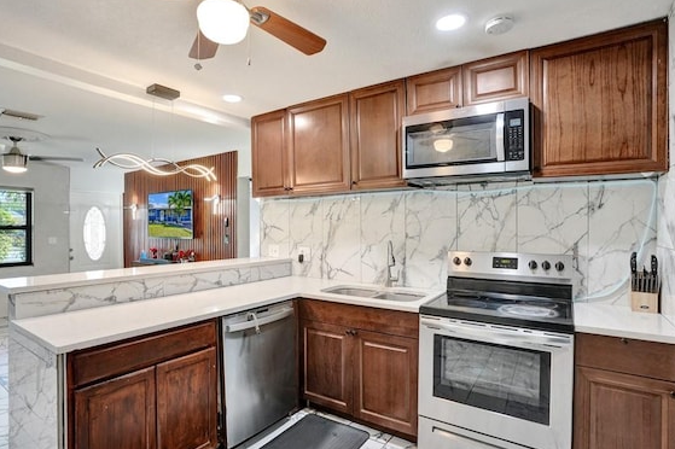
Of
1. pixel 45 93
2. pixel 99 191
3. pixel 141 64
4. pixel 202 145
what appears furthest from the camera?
pixel 99 191

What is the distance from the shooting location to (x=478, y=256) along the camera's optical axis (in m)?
2.62

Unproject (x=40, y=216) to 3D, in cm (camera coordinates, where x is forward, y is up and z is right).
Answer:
(596, 13, -483)

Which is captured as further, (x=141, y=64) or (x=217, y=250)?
(x=217, y=250)

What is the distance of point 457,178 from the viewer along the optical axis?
2425 millimetres

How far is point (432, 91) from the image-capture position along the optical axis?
2.58 m

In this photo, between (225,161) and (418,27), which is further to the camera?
(225,161)

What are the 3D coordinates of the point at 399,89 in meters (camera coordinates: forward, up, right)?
(2.70, 0.95, 0.43)

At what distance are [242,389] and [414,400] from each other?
1.03m

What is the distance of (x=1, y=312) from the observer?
559 cm

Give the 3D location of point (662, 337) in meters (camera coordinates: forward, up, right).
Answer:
(1.70, -0.49, 1.40)

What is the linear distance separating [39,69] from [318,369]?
2.67 meters

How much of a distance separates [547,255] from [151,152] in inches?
200

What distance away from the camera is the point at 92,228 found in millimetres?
7953

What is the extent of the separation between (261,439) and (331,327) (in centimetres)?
81

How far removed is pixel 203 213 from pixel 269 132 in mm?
3038

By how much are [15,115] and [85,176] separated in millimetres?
4030

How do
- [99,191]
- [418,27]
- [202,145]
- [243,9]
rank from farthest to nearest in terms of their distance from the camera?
[99,191]
[202,145]
[418,27]
[243,9]

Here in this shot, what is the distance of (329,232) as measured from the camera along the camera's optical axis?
3.36m

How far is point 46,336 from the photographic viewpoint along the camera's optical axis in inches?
62.4

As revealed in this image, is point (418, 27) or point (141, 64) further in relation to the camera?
point (141, 64)

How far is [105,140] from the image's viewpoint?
15.0ft

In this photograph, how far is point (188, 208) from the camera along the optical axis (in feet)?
20.0
